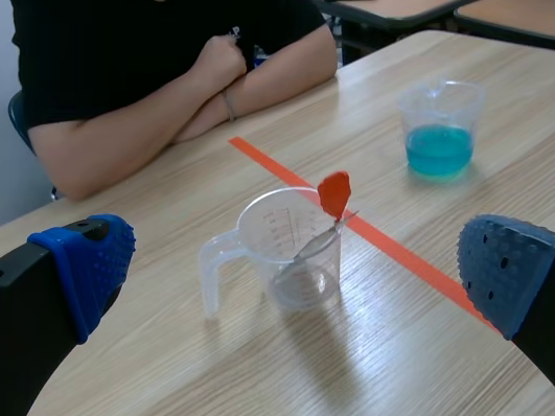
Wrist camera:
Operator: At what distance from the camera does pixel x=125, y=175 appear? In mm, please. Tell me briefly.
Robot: 607 millimetres from the camera.
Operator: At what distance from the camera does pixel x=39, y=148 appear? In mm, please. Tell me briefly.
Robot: 556 millimetres from the camera.
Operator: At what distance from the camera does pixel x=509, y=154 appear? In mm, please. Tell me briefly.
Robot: 517 millimetres from the camera.
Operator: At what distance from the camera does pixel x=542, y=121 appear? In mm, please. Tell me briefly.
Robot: 561 millimetres from the camera.
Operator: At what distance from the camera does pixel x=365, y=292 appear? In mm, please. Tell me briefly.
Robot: 392 millimetres from the camera.
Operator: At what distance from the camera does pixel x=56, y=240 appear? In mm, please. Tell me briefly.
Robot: 85 millimetres from the camera.
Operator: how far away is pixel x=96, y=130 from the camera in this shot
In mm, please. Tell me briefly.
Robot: 540 millimetres or so.
